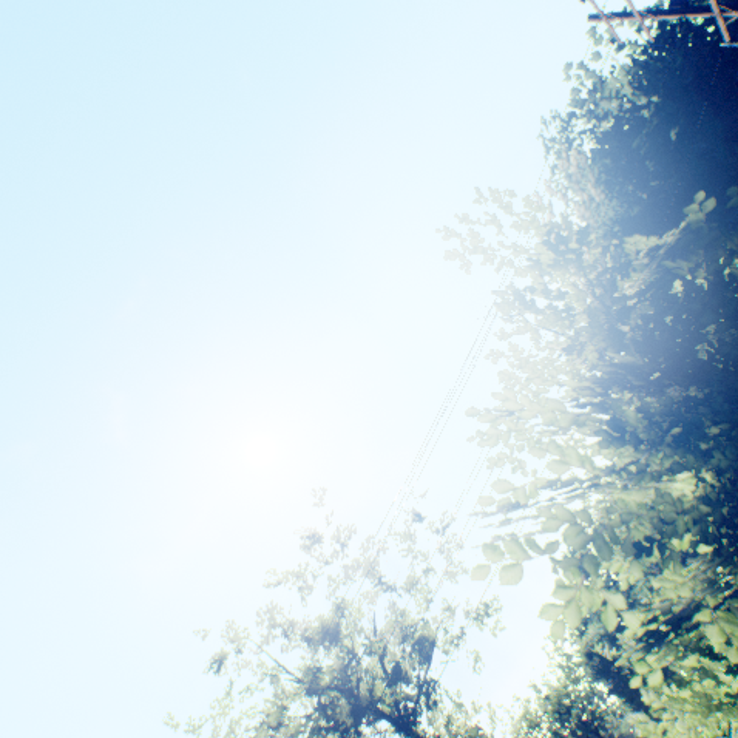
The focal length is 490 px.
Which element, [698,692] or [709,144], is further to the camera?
[709,144]

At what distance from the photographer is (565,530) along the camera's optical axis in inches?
69.8

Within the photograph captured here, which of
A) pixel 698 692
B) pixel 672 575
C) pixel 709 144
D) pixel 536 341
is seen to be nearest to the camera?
pixel 672 575

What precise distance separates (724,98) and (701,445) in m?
43.2

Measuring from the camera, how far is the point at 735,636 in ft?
4.98

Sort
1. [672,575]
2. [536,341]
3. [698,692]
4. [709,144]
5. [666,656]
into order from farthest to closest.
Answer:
[709,144]
[536,341]
[666,656]
[698,692]
[672,575]

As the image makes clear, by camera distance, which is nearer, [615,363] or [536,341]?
[615,363]

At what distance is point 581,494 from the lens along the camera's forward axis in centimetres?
175

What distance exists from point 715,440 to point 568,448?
498 millimetres

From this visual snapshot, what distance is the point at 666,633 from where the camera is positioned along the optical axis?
1.28m

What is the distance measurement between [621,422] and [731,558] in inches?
23.8

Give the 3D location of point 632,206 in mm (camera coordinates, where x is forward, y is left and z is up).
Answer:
(44644, -25108, 15484)

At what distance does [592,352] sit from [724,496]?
0.73 metres

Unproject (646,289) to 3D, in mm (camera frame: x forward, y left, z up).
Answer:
(2153, -1259, 365)

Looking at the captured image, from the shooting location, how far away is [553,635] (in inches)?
61.2

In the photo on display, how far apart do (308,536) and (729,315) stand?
27.8m

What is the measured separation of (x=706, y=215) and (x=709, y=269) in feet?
172

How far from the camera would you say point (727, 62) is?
106 ft

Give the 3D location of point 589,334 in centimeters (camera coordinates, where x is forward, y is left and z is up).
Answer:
(233, -108, 18)

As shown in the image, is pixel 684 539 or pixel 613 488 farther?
pixel 684 539

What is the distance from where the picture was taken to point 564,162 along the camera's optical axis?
93.3 inches

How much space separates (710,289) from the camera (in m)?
2.02

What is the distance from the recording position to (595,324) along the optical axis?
2.15 m
